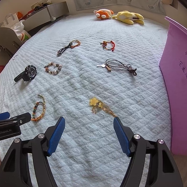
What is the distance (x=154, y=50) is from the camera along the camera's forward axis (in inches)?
11.44

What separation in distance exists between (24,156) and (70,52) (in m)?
0.338

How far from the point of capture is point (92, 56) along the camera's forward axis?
27.9 cm

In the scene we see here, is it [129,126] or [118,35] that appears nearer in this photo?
[129,126]

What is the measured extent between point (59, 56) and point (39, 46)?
0.812 feet

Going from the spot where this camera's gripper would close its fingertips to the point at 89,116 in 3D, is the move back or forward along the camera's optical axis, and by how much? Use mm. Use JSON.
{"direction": "forward", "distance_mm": 56}

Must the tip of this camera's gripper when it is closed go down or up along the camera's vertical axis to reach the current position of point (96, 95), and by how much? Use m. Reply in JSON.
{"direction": "up", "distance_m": 0.039}

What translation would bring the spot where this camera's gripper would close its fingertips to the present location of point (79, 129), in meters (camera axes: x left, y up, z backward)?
(0.024, -0.031, -0.044)

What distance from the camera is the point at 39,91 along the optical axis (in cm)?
23.1

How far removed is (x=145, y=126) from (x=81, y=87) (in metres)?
0.179

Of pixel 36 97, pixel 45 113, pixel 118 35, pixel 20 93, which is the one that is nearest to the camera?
pixel 45 113

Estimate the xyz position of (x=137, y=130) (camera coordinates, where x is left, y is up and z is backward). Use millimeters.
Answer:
(-94, -76, -156)

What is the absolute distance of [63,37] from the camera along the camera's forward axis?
405mm

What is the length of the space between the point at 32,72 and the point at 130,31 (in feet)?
1.732

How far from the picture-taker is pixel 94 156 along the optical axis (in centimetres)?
14.1

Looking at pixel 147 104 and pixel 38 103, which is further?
pixel 38 103

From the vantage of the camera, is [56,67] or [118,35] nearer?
[56,67]

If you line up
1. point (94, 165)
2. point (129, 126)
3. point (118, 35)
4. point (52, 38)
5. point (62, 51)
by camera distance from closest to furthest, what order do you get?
point (94, 165) → point (129, 126) → point (62, 51) → point (118, 35) → point (52, 38)

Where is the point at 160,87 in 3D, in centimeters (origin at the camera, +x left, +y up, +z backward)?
(-19.3, 2.0, -20.1)

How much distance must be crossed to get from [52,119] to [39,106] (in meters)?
0.060

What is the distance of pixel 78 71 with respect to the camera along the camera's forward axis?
0.249m

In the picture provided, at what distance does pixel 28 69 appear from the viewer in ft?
0.816

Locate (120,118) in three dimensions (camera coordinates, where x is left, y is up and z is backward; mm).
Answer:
(-57, -52, -174)

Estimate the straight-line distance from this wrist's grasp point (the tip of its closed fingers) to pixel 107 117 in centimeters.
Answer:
6.2

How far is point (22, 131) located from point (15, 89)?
0.636ft

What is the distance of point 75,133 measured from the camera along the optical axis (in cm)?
16.8

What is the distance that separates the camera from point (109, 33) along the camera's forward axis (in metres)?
0.371
